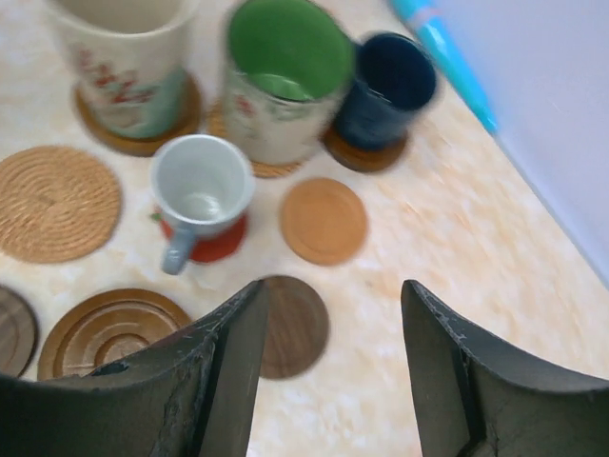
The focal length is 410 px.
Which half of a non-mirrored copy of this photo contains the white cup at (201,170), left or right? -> Left.
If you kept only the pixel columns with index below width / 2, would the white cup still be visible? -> Yes.
